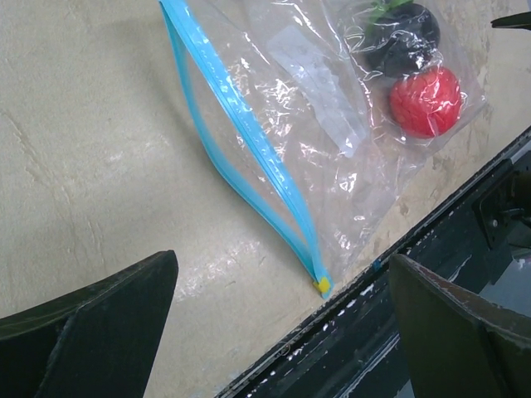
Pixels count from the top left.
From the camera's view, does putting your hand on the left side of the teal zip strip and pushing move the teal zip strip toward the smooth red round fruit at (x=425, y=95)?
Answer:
yes
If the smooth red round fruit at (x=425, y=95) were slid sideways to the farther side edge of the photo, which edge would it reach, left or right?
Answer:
left
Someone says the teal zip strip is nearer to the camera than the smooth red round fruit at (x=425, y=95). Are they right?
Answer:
yes
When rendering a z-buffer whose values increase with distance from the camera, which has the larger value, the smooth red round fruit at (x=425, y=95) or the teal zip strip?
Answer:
the smooth red round fruit
